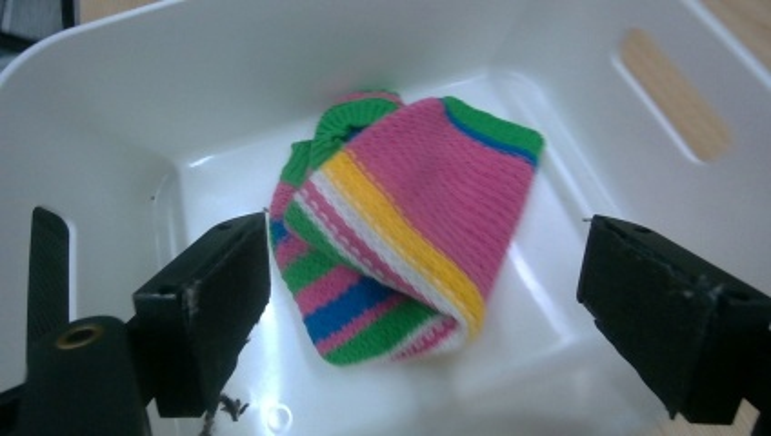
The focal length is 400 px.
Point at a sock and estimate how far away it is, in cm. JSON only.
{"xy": [406, 208], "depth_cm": 17.6}
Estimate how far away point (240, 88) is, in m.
0.21
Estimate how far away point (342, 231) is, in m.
0.17
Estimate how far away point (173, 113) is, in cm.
21.2
